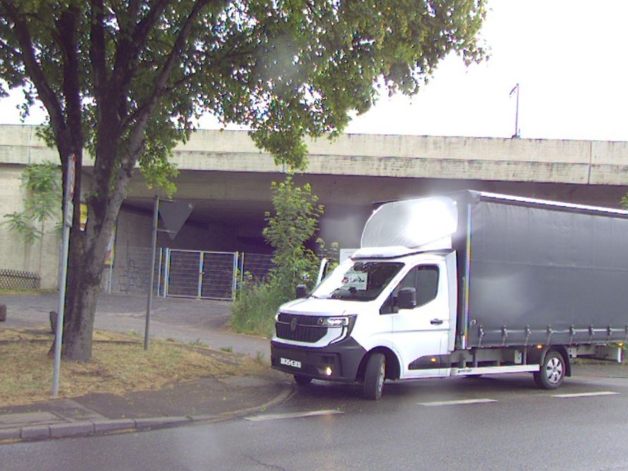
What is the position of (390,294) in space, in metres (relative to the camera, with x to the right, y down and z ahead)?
(1.15, 0.88, 10.97)

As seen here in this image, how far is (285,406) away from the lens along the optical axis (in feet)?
30.3

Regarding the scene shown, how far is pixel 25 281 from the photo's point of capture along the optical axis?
30.5 metres

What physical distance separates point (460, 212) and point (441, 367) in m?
2.46

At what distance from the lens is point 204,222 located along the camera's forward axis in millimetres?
44266

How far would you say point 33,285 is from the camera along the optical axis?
2885 centimetres

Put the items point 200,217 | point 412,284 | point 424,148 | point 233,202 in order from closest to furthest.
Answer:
point 412,284
point 424,148
point 233,202
point 200,217

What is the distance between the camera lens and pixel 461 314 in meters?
11.7

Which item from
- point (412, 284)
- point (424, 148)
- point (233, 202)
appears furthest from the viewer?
point (233, 202)

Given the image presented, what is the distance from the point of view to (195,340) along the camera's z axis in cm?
1489

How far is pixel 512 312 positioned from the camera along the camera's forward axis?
12.4 m

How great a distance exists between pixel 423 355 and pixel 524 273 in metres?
2.52

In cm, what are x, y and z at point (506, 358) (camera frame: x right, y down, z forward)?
(341, 214, 1302)

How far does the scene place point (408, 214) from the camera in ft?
39.8

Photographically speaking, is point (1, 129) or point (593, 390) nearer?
point (593, 390)

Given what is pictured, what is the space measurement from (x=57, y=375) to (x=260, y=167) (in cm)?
2188

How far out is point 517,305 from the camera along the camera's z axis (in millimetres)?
12573

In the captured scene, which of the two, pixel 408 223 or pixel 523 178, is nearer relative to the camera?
pixel 408 223

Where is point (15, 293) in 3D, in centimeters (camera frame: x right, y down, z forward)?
(-1132, 208, 2522)

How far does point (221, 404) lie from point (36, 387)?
2562 millimetres

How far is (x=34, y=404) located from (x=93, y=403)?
721mm

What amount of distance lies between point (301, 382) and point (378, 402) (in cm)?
156

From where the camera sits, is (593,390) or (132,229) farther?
(132,229)
